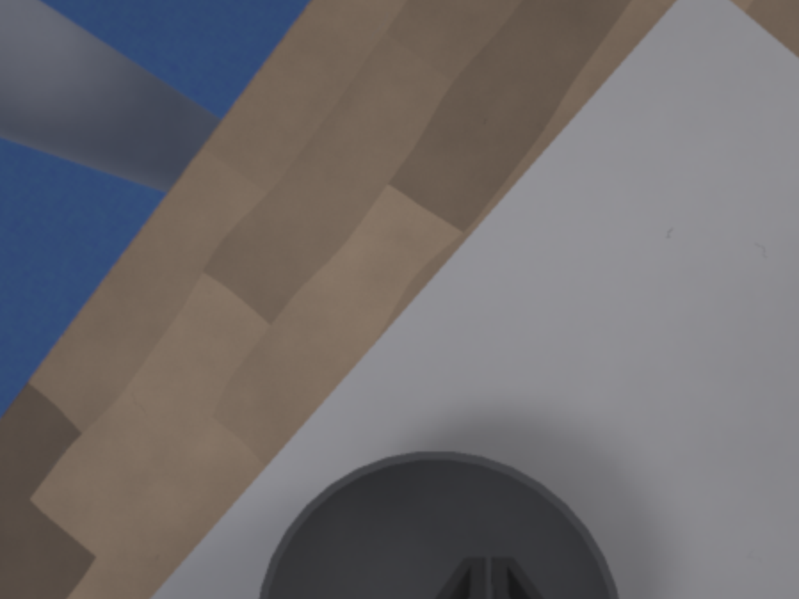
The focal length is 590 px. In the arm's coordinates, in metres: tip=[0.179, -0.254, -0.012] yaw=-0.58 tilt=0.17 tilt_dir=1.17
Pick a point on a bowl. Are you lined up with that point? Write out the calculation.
Bowl: at (399, 562)
Where the gripper would land: (495, 468)
Gap right in the picture ≈ -0.040 m
Gap up in the picture ≈ -0.047 m
Picture right, in the arm's axes = (cos(yaw), sin(yaw)) = (cos(-0.58), sin(-0.58)) = (0.836, -0.548)
Picture up, in the arm's axes = (-sin(yaw), cos(yaw)) = (0.548, 0.836)
Move = gap right × picture right + gap up × picture up = -0.040 × (0.836, -0.548) + (-0.047) × (0.548, 0.836) = (-0.059, -0.017) m
Goal = tip + move = (0.179, -0.254) + (-0.059, -0.017) = (0.120, -0.271) m
Length of the move = √((-0.059)² + (-0.017)²) = 0.061 m
Lined up (within 0.02 m)? 0.061 ≥ 0.02, so no
